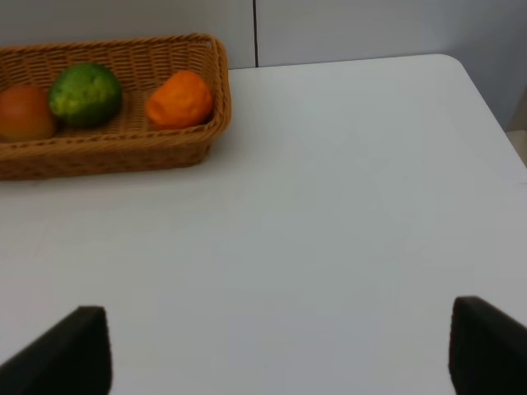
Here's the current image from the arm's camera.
**Question:** Edge to edge, how wide is the orange seen at (179, 104)?
(A) 5.6 inches
(B) 2.9 inches
**Answer:** B

**Question:** If I'm looking through this camera, how far away is the orange seen at (179, 104)?
(A) 20.2 inches
(B) 35.5 inches
(C) 11.5 inches
**Answer:** A

**Question:** please estimate depth for the green fruit
(A) 45.7 inches
(B) 21.7 inches
(C) 15.0 inches
(D) 31.5 inches
**Answer:** B

**Question:** what is distance of the tan basket to the camera
(A) 6.9 inches
(B) 11.5 inches
(C) 4.1 inches
(D) 19.1 inches
**Answer:** D

